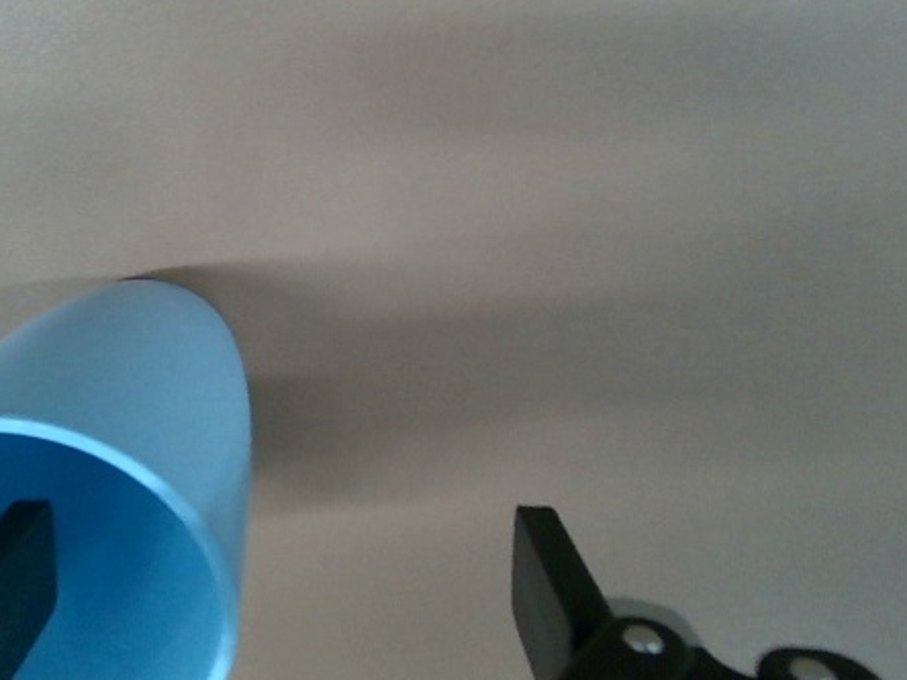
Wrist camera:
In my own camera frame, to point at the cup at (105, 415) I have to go up.
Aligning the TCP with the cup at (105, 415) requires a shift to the left.
